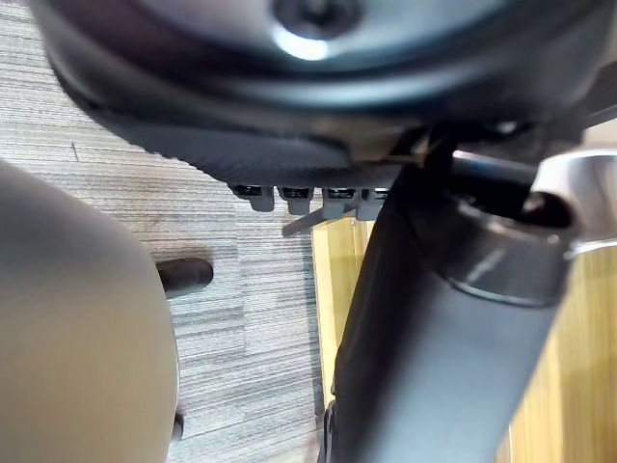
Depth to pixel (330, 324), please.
Looks like 520 millimeters.

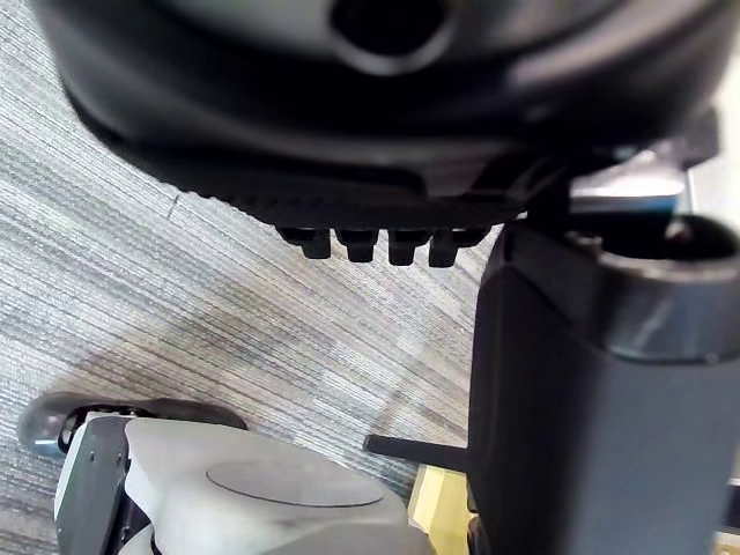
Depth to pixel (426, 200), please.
Looks like 61 millimeters.

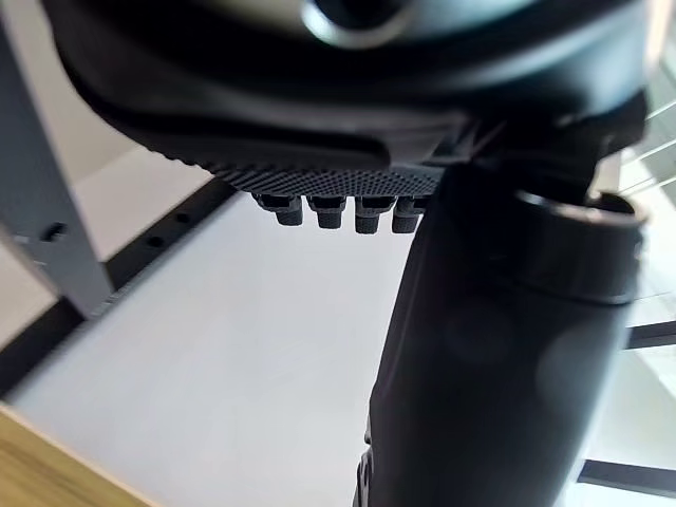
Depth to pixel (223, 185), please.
Looks like 290 millimeters.

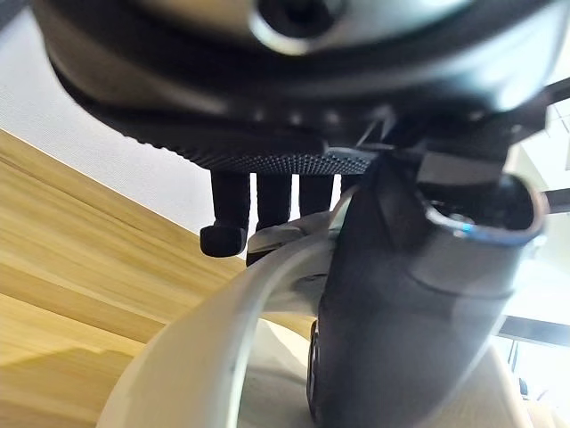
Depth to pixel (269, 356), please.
Looks like 132 millimeters.

